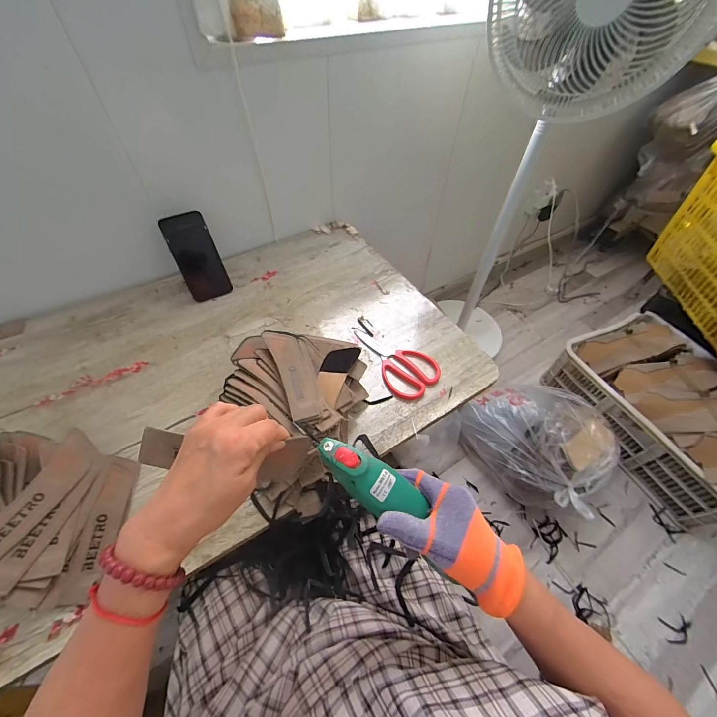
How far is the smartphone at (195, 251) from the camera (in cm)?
66.8
